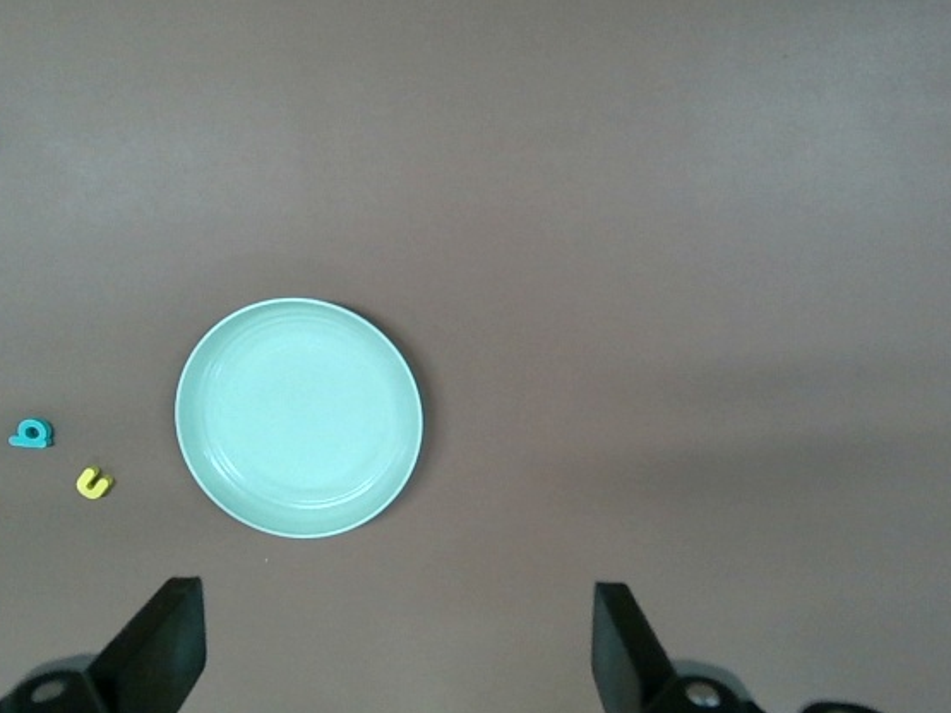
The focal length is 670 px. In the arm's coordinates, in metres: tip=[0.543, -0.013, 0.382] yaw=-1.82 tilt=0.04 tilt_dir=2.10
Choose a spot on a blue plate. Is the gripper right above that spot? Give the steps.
Blue plate: at (297, 413)
Going straight down, the gripper lands at: (443, 361)
Offset right in the picture ≈ -0.122 m
Offset up in the picture ≈ -0.042 m
Picture right, in the arm's axes = (cos(yaw), sin(yaw)) = (cos(-1.82), sin(-1.82)) = (-0.247, -0.969)
Picture up, in the arm's axes = (-sin(yaw), cos(yaw)) = (0.969, -0.247)
Move = offset right * picture right + offset up * picture up = -0.122 * (-0.247, -0.969) + (-0.042) * (0.969, -0.247) = (-0.011, 0.129) m
New position = tip + move = (0.543, -0.013) + (-0.011, 0.129) = (0.532, 0.116) m
Length of the move = sqrt((-0.011)^2 + 0.129^2) = 0.129 m
Lined up (within 0.02 m)? 0.129 >= 0.02, so no
